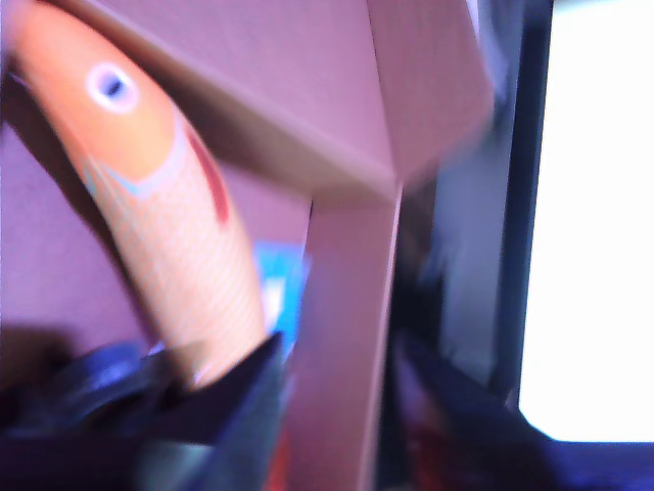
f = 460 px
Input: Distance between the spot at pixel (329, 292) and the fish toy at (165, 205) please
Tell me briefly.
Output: Best guess: 15.2 centimeters.
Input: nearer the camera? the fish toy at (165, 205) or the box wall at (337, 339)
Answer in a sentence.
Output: The fish toy is the nearer one.
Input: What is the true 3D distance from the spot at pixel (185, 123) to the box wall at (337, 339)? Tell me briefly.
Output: Roughly 16.8 centimeters in a straight line.
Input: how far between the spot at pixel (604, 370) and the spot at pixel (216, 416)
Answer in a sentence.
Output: It's about 25.3 centimeters.
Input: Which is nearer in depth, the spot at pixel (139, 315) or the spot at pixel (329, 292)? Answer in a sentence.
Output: Pretty sure it's the spot at pixel (139, 315).
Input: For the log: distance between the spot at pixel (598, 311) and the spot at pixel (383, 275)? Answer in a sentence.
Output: My estimate is 12.6 centimeters.
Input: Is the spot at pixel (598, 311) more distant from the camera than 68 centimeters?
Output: no
